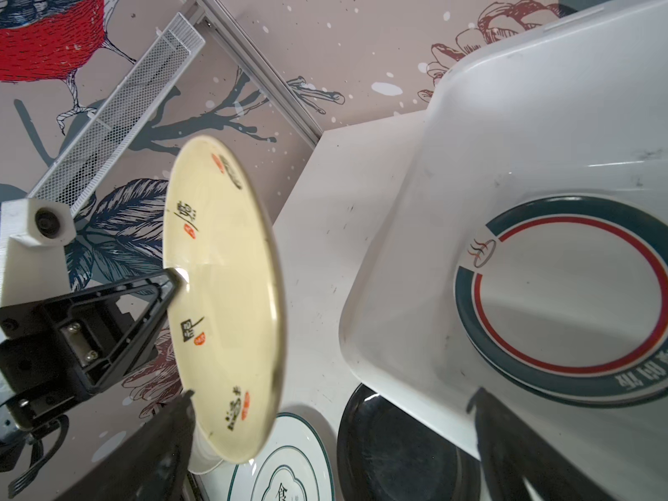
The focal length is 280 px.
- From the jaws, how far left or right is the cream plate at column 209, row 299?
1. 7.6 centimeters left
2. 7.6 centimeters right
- 1. 7.6 centimeters left
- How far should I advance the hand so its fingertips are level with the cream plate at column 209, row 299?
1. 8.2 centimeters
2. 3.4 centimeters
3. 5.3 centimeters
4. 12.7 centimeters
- 1. 8.2 centimeters
